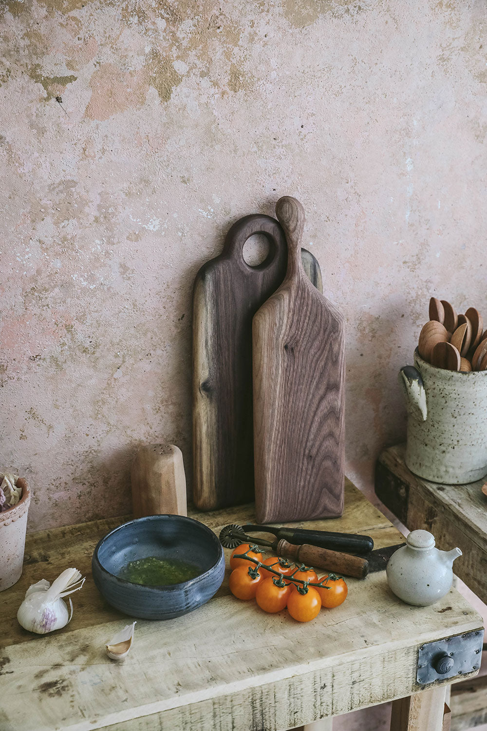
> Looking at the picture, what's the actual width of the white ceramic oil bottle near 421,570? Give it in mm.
Just about 82mm.
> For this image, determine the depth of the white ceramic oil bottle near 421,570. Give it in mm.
1076mm.
